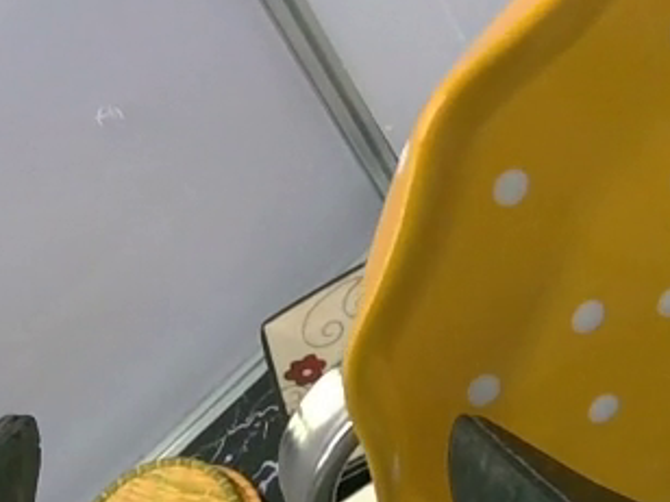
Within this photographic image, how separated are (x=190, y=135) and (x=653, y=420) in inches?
25.90

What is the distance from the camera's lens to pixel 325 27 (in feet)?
2.652

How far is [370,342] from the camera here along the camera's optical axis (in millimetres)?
154

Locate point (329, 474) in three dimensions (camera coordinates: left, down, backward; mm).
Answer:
(2, 58, -218)

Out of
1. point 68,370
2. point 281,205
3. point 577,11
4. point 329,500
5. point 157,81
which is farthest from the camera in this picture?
point 281,205

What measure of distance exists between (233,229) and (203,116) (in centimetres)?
12.4

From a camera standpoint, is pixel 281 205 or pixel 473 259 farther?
pixel 281 205

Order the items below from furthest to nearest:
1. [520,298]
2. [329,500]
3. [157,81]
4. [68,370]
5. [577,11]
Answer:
[68,370] > [157,81] > [329,500] > [520,298] > [577,11]

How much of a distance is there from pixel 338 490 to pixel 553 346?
79 millimetres

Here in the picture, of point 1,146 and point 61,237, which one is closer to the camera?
point 1,146

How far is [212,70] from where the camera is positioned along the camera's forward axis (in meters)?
0.789

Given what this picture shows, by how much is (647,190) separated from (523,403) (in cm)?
4.8

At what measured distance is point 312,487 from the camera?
220 millimetres

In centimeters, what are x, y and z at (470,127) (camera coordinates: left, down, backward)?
(-2.2, -2.1, -14.8)

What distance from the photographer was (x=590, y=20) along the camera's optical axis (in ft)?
0.489

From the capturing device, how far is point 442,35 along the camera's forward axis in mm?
650

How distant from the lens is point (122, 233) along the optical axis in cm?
80.1

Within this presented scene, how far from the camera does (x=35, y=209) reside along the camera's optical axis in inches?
29.32

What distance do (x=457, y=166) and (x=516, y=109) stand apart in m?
0.014

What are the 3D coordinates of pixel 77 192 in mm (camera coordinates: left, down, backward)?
(234, -53, -761)

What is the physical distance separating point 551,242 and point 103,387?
75.3cm

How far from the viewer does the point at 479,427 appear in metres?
0.134

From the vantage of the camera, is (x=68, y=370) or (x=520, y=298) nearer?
(x=520, y=298)
